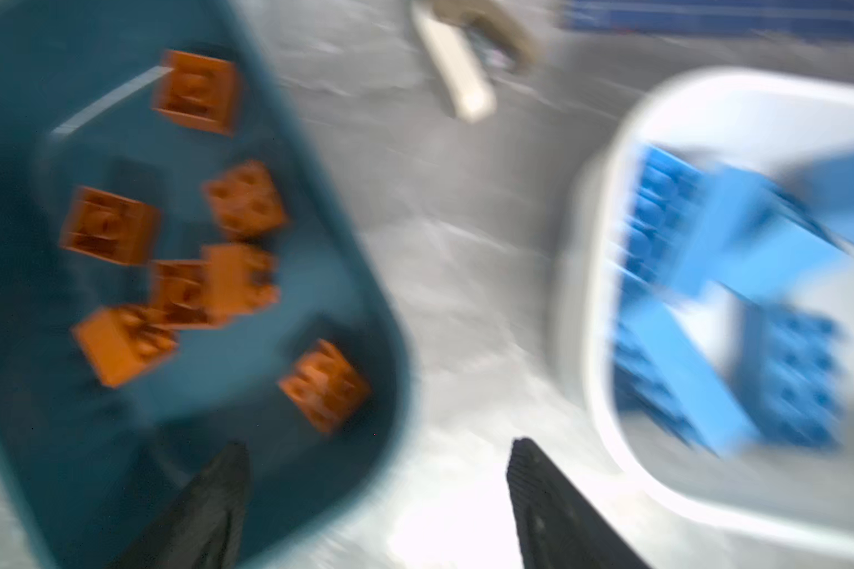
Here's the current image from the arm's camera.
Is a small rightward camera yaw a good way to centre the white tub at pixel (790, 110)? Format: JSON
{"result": "yes"}
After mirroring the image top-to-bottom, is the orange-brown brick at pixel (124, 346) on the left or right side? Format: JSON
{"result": "left"}
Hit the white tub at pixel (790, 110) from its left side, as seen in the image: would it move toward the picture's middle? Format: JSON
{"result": "no"}
